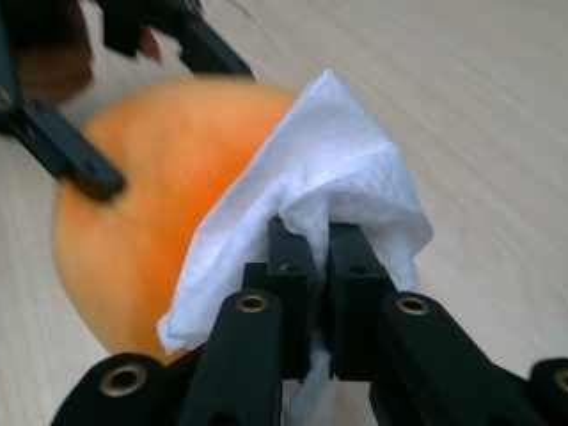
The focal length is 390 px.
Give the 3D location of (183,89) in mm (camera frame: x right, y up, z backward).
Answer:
(-33, 40, -124)

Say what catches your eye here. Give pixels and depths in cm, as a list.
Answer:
- orange toy (135, 213): 12.2 cm

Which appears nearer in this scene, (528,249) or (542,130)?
(528,249)

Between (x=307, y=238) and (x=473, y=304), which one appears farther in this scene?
(x=473, y=304)

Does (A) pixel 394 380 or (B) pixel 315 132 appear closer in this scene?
(A) pixel 394 380

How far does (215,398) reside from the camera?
0.156ft

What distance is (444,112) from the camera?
279mm

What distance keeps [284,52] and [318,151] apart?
25.7 centimetres

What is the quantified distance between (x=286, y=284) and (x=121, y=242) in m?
0.075

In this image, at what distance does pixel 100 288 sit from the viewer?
11.8 cm

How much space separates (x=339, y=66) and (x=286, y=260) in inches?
10.63

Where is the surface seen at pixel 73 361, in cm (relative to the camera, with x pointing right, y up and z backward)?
(-9.9, -7.0, -17.8)

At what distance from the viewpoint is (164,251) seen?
0.103 m

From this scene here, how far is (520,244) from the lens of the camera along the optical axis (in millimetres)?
215

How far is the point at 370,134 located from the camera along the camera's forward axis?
0.337ft

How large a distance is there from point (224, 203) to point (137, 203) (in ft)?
0.139

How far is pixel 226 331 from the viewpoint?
0.061 meters

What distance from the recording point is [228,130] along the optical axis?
110 millimetres
